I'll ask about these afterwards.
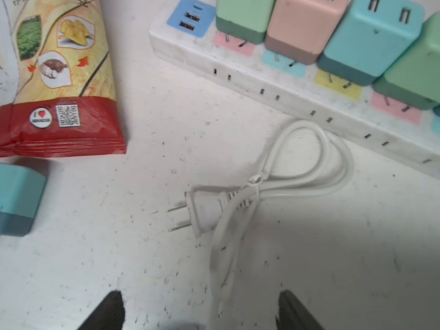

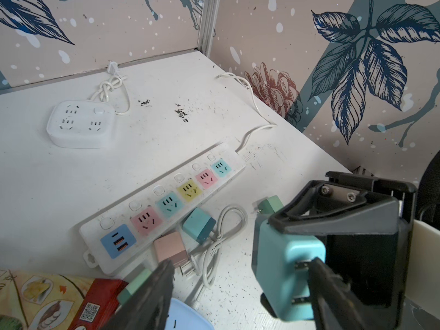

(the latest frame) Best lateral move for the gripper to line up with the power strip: left.
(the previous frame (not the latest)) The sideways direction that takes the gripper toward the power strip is right.
